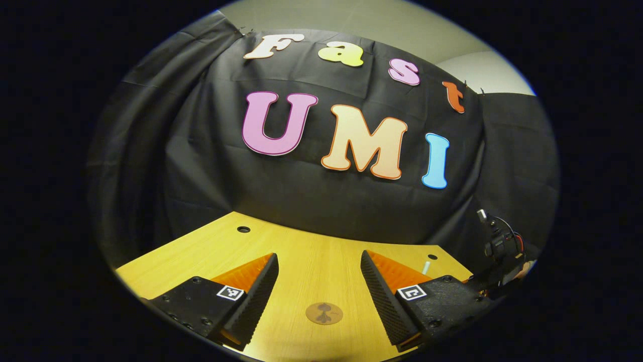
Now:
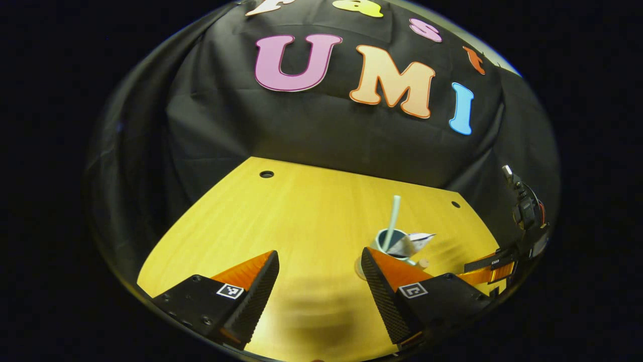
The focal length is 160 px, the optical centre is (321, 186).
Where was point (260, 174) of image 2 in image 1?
[237, 228]
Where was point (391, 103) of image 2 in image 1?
[360, 168]
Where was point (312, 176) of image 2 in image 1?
[284, 236]
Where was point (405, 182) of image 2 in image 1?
[379, 242]
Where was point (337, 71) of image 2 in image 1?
[312, 135]
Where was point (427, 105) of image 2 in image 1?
[398, 165]
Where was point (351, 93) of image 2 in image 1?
[323, 160]
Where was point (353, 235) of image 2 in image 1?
[310, 292]
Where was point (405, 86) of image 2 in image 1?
[375, 147]
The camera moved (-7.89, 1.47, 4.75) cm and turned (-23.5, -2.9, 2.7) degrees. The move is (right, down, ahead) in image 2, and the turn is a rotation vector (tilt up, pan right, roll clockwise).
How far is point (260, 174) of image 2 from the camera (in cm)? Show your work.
Match in image 1: (237, 228)
Lens distortion: too large to triangulate
Depth ≈ 57.2 cm
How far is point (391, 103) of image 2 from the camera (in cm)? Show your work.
Match in image 1: (360, 168)
Lens distortion: too large to triangulate
Depth ≈ 48.3 cm
